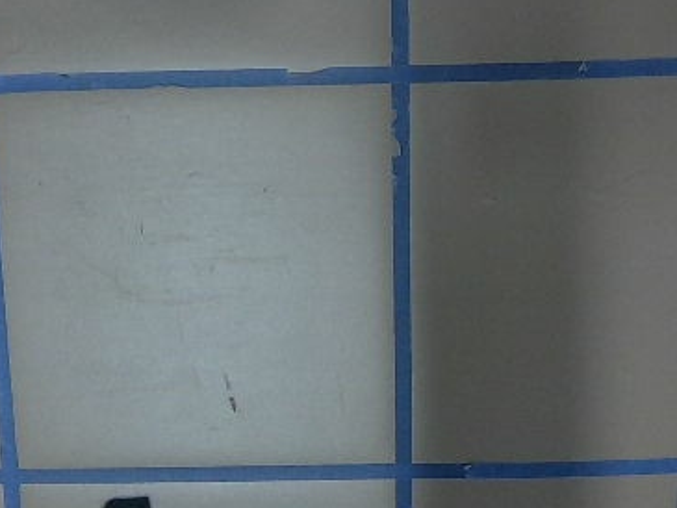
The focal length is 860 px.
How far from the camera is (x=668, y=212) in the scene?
0.50 metres

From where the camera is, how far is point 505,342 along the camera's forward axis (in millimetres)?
515

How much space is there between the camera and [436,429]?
52.8 cm

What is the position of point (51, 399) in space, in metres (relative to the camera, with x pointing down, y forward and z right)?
(0.088, 0.529, -0.174)

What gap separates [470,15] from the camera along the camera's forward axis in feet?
1.56

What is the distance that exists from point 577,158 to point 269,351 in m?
0.21

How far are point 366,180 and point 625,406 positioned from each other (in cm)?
20.8

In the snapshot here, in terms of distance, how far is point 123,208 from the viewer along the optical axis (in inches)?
19.80

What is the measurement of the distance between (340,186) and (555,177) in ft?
0.41

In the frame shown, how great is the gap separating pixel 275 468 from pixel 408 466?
3.21 inches

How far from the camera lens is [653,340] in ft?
1.68

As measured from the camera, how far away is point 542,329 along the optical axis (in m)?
0.51

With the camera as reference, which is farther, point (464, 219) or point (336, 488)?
point (336, 488)

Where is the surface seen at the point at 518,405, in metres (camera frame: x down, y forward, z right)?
(0.091, 0.523, 0.108)

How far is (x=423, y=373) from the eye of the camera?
1.707 ft

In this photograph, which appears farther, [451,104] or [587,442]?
[587,442]

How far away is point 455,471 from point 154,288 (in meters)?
0.21

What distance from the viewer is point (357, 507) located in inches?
21.22

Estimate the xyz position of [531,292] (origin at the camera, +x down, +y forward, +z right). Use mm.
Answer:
(22, 508, 114)

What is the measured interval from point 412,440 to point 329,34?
0.25 m

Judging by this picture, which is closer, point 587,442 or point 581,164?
point 581,164
